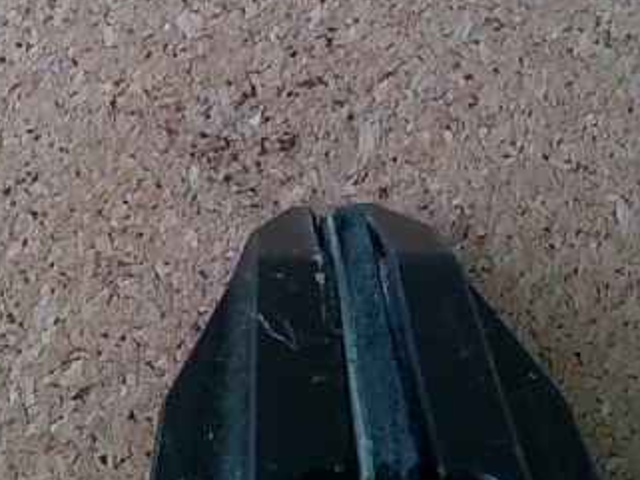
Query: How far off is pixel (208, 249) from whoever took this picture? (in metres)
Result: It's 0.107 m away.
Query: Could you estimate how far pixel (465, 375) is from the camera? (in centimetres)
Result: Estimated at 6.7 cm.
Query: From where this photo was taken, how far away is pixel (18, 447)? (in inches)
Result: It's 3.9 in away.
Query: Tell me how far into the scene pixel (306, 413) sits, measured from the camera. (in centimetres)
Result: 6.4 cm, roughly.
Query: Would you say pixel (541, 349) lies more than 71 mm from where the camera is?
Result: yes
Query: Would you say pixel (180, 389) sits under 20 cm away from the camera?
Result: yes
